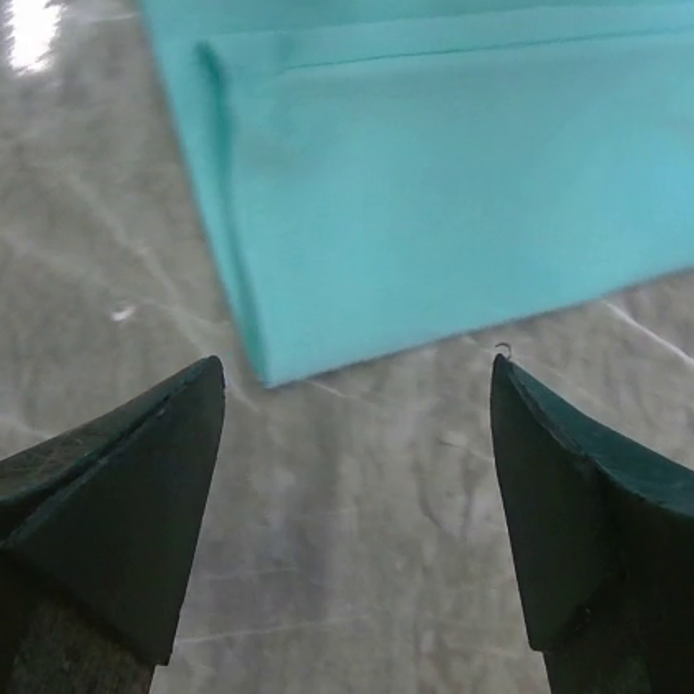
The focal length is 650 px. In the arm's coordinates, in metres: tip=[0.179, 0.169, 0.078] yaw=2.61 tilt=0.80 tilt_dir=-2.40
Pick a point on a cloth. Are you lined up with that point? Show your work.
Cloth: at (459, 117)
Spot straight below the gripper: (300, 325)
Error right in the picture ~ 0.056 m
Error up in the picture ~ 0.071 m
Picture right, in the arm's axes = (cos(yaw), sin(yaw)) = (cos(2.61), sin(2.61)) = (-0.862, 0.507)
Picture up, in the arm's axes = (-sin(yaw), cos(yaw)) = (-0.507, -0.862)
Move = error right * picture right + error up * picture up = 0.056 * (-0.862, 0.507) + 0.071 * (-0.507, -0.862) = (-0.084, -0.033) m
Target = tip + move = (0.179, 0.169) + (-0.084, -0.033) = (0.095, 0.136) m
Distance to move = sqrt((-0.084)**2 + (-0.033)**2) = 0.090 m
Lined up (within 0.02 m)? 0.090 >= 0.02, so no
